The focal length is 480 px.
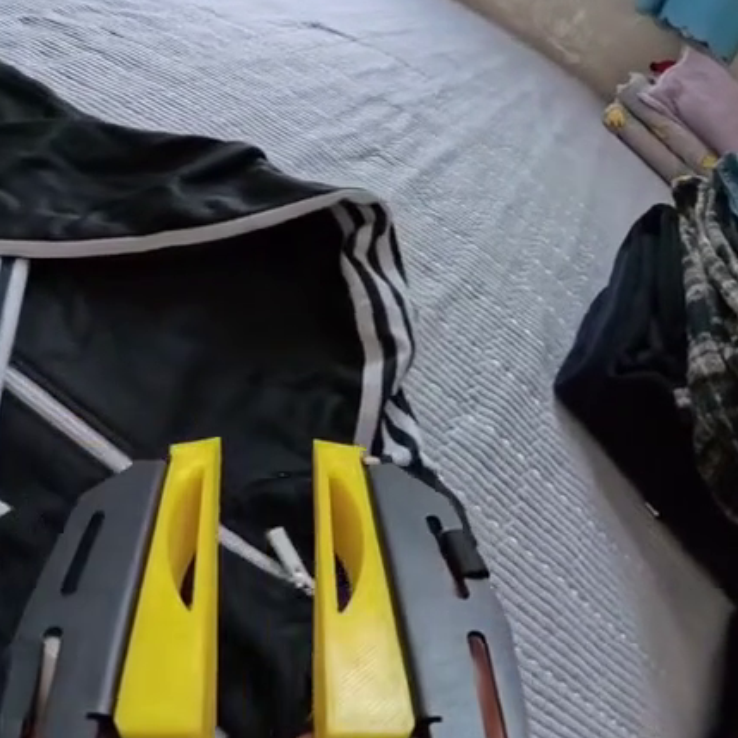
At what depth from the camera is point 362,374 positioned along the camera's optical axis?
30.6 centimetres

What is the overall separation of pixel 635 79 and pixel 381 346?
55.25 inches

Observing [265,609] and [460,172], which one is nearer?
[265,609]

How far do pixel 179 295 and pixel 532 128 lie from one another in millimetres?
851

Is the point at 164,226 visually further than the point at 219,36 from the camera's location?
No

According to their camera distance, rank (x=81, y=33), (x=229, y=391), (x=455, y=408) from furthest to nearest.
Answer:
(x=81, y=33)
(x=455, y=408)
(x=229, y=391)

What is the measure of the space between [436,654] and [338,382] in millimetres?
239

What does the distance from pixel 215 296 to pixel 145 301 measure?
1.84 inches

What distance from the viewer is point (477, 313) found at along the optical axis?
0.460 meters

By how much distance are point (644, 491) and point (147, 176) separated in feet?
1.688

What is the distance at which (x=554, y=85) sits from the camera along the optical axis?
1.250 m

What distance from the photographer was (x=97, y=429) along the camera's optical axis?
0.225m

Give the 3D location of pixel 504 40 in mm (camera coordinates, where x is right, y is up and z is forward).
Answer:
(471, 1044, 1363)

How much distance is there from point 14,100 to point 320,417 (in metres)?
0.423

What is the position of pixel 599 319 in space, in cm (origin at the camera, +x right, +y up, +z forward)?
(23.9, 5.6, 48.1)

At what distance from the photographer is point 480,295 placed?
18.81 inches

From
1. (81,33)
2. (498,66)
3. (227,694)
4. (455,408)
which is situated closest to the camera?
(227,694)

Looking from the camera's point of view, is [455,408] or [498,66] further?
[498,66]

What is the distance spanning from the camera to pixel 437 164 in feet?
1.985

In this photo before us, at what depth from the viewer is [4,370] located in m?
0.212

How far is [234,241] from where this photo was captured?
33.4cm

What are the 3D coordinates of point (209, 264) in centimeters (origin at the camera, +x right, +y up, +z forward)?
(-10.7, 7.4, 31.7)

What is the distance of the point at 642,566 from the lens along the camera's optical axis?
1.276 feet
